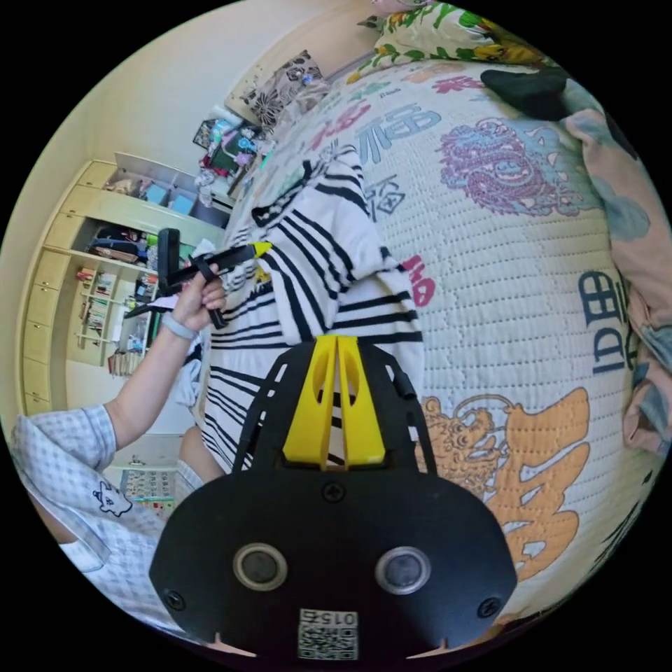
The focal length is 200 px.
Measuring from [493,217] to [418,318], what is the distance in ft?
0.295

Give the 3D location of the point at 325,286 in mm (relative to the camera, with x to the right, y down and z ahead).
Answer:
(-10, -50, 174)

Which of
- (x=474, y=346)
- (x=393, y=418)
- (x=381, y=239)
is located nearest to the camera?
(x=393, y=418)

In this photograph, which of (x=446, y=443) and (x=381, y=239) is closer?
(x=446, y=443)

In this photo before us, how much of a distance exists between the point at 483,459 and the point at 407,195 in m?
0.200

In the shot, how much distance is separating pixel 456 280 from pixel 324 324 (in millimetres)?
109

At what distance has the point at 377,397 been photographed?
0.078 m

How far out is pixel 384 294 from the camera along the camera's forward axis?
0.136 m

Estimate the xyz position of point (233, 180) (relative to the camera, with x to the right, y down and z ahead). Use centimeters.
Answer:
(-84.4, -132.1, 115.9)

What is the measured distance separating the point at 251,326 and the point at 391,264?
0.228 m

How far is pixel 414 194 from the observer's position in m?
0.132

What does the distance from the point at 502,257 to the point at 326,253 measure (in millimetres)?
149

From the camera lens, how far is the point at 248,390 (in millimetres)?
266

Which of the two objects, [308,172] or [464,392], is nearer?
[464,392]

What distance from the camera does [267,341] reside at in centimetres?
24.2

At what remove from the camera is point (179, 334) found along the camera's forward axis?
0.263 metres

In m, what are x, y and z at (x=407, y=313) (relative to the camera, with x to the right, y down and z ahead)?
(0.046, -0.019, 0.123)

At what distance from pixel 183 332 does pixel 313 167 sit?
342 mm

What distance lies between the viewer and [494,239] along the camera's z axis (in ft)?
0.296

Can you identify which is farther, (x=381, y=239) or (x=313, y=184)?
(x=313, y=184)

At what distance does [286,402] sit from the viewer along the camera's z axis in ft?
0.250

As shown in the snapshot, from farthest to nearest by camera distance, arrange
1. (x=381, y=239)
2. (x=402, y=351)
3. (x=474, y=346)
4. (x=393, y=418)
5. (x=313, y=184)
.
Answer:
(x=313, y=184)
(x=381, y=239)
(x=402, y=351)
(x=474, y=346)
(x=393, y=418)

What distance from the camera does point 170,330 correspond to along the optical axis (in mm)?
257
